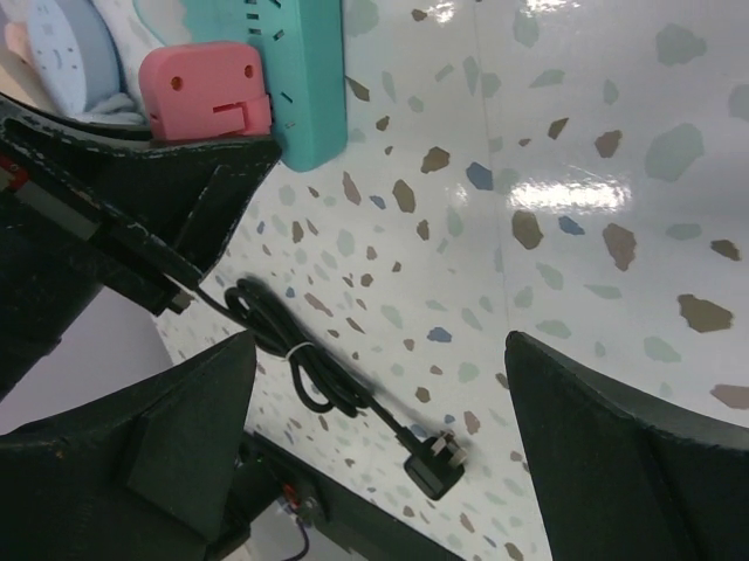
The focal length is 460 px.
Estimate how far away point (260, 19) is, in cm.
20.6
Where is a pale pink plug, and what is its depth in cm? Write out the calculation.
Location: (201, 88)
Endpoints: (142, 95), (265, 86)
Apparent size = sqrt((265 - 142)**2 + (95 - 86)**2) = 123 px
Real size ~ 5.4 cm
Distance = focal length * real size / apparent size = 460 * 5.4 / 123 = 20.2 cm
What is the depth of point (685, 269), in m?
0.175
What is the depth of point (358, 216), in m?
0.283
